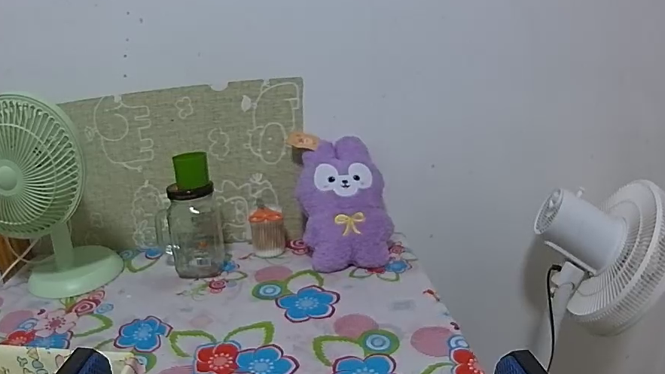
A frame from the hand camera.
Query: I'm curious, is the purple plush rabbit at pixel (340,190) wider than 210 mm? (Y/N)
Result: N
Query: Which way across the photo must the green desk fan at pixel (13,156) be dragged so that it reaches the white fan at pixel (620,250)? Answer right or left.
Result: right
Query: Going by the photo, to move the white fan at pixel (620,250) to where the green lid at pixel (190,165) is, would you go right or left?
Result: left
